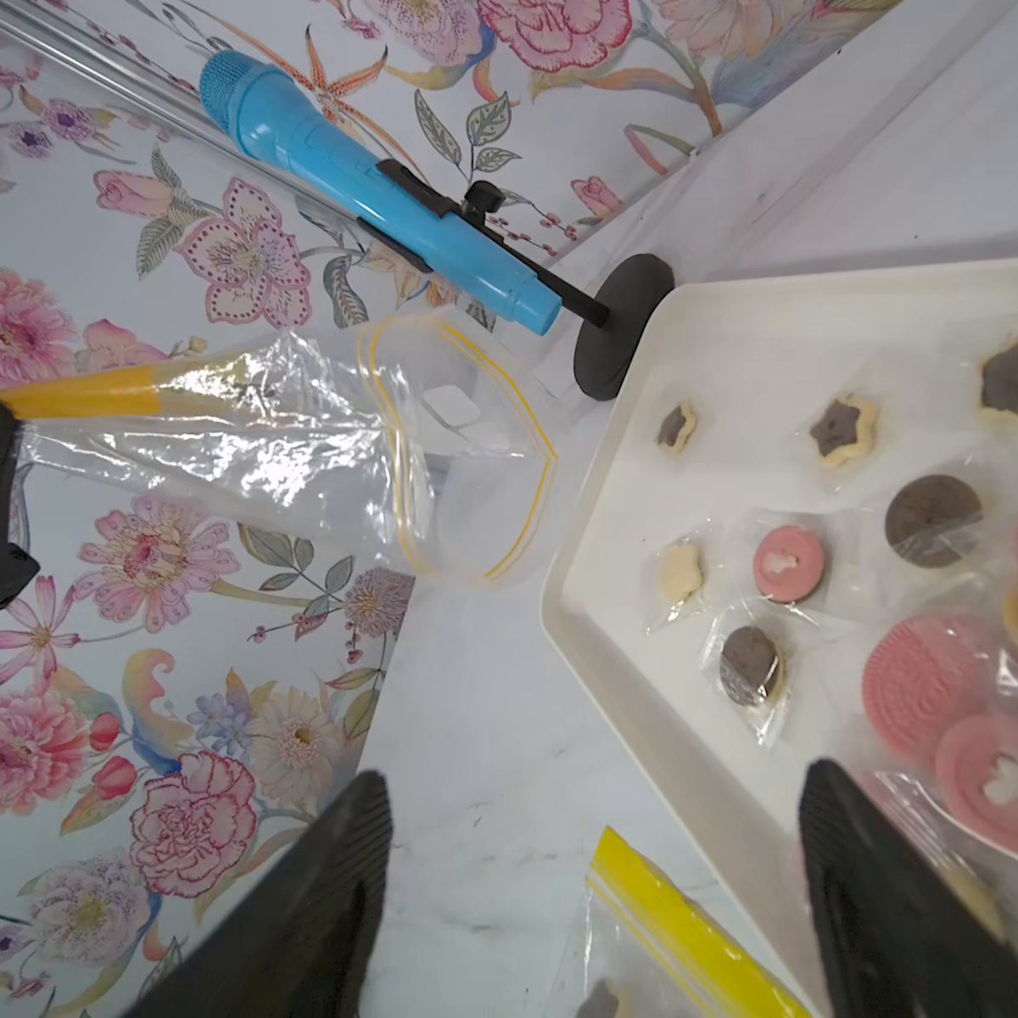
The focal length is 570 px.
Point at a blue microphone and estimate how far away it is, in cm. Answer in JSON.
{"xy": [257, 103], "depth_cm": 31.9}
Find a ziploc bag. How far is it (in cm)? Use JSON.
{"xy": [646, 959], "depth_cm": 25.0}
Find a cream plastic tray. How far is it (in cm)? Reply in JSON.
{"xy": [754, 344], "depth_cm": 30.6}
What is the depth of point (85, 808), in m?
0.627
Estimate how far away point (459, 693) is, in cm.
51.7
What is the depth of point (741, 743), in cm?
23.6
